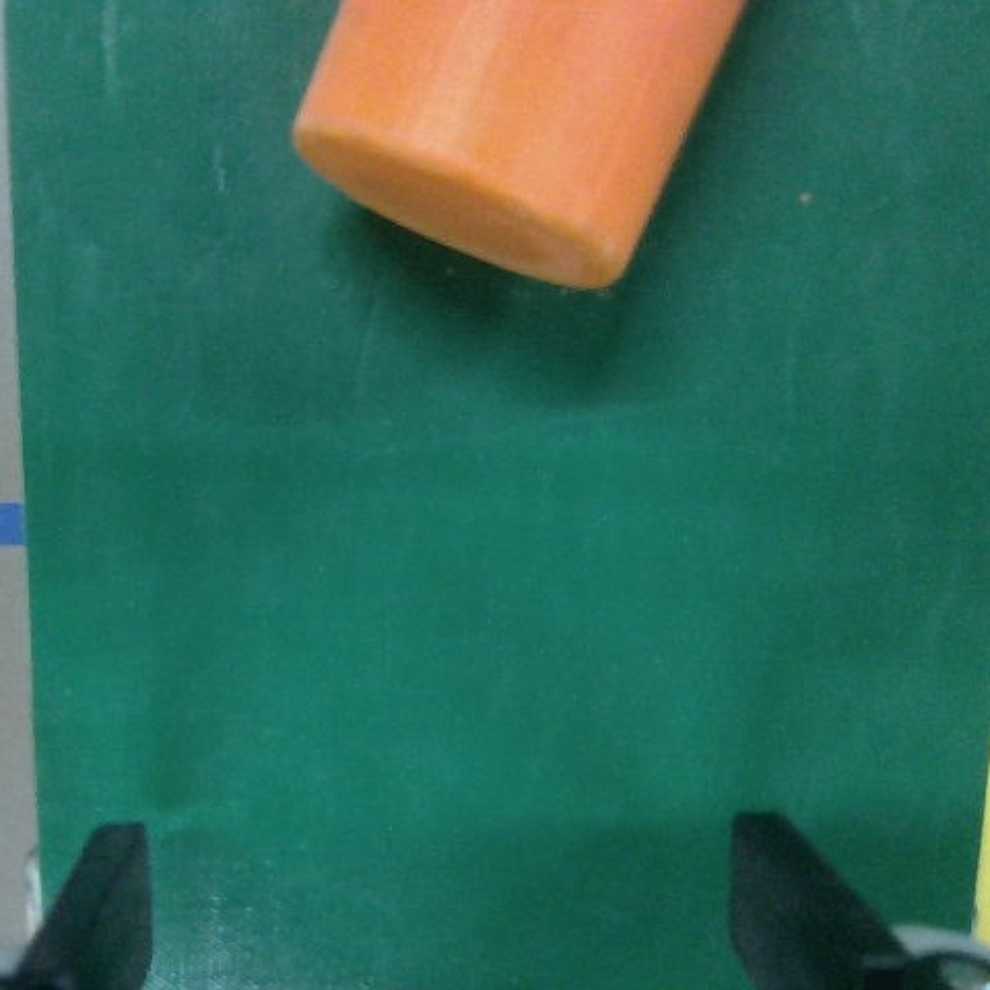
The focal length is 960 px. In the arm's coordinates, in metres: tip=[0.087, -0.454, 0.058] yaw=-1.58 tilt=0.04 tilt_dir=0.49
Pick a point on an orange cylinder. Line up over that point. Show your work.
Orange cylinder: pixel (522, 116)
Where the gripper would land: (433, 840)
Error right in the image: about 0.010 m
Error up in the image: about 0.105 m
Image right, in the arm's axes = (cos(yaw), sin(yaw)) = (cos(-1.58), sin(-1.58)) = (-0.009, -1.000)
Image up, in the arm's axes = (-sin(yaw), cos(yaw)) = (1.000, -0.009)
Move = error right * image right + error up * image up = 0.010 * (-0.009, -1.000) + 0.105 * (1.000, -0.009) = (0.105, -0.011) m
New position = tip + move = (0.087, -0.454) + (0.105, -0.011) = (0.192, -0.465) m
Distance to move = sqrt(0.105^2 + (-0.011)^2) = 0.106 m
Lined up already (within 0.02 m)? 0.106 >= 0.02, so no
